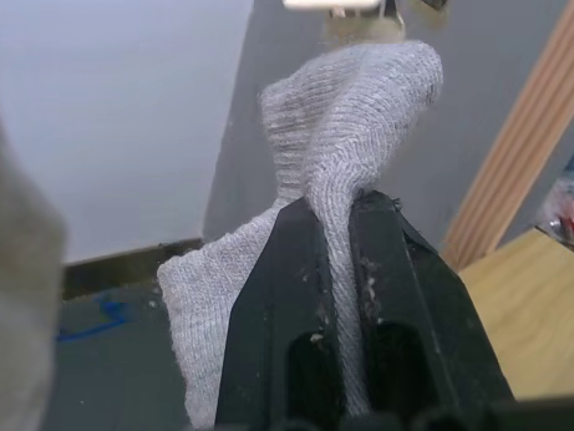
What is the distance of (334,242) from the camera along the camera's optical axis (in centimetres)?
8.1

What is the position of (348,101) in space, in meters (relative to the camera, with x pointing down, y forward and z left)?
(-0.024, 0.103, -0.013)

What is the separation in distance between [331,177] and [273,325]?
0.033 metres

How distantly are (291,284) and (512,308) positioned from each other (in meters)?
0.413

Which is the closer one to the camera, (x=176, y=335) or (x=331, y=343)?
(x=331, y=343)

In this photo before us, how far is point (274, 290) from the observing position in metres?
0.072

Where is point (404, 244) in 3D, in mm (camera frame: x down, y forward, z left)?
(4, 74, -17)

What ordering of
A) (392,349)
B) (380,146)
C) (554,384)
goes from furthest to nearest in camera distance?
(554,384), (380,146), (392,349)

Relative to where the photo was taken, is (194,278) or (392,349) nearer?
(392,349)

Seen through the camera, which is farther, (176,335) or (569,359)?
(569,359)

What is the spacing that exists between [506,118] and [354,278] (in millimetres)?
459

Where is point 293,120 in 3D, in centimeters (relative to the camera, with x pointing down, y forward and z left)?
(-2.6, 13.0, -0.2)

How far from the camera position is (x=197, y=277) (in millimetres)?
118

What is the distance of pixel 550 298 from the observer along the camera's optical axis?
1.499 ft

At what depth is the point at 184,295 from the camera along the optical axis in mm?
116

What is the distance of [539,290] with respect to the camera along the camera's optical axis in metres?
0.464

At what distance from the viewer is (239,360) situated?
0.212 feet

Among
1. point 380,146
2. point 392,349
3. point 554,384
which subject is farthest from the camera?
point 554,384

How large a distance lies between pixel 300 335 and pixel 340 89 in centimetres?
6.6

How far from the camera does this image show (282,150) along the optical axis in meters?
0.132

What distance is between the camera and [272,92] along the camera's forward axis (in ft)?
0.444

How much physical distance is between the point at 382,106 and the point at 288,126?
38 millimetres

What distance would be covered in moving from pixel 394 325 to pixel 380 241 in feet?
0.050
